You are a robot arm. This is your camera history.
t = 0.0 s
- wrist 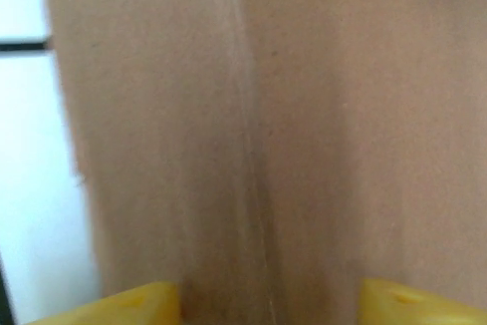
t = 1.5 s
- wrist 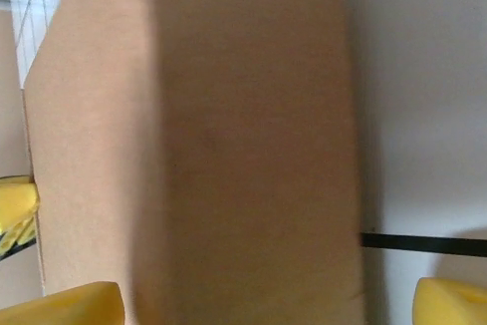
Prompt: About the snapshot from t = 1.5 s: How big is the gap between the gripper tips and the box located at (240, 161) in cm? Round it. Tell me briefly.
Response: Approximately 3 centimeters.

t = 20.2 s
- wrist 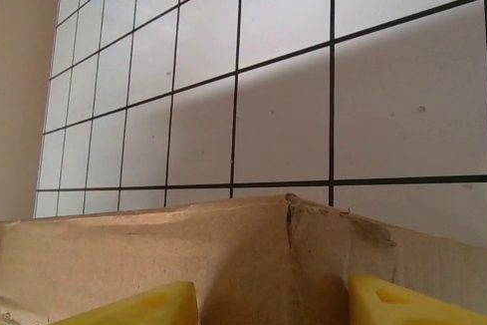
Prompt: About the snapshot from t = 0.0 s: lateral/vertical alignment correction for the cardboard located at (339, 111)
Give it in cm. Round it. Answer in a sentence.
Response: The offset is 2 centimeters right and 4 centimeters up.

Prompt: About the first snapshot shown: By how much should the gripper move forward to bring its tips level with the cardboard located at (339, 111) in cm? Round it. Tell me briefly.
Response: Roughly 3 centimeters ahead of the tips.

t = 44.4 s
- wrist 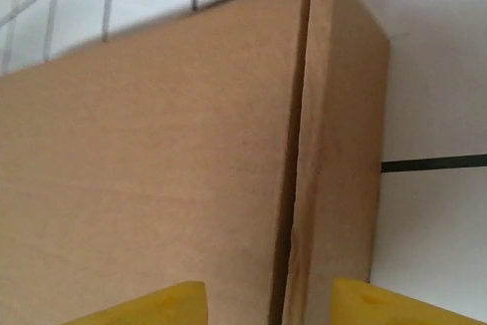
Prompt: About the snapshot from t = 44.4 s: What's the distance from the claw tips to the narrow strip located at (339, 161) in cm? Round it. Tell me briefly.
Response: Close to 5 centimeters.

